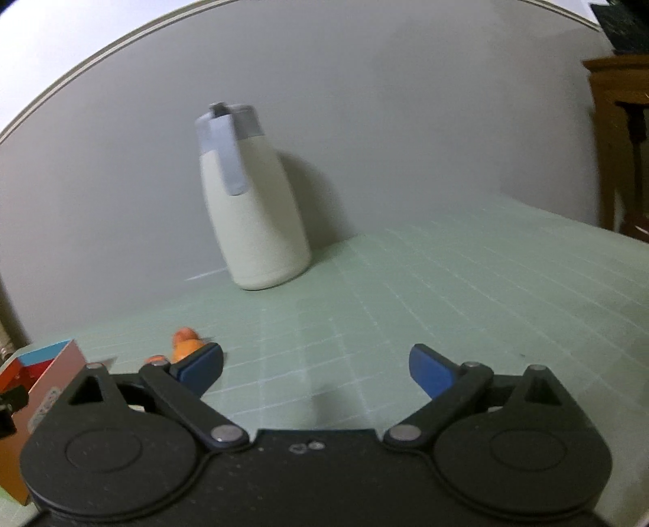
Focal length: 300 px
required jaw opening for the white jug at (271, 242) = 11.8 cm.
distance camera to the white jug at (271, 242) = 40.4 cm.
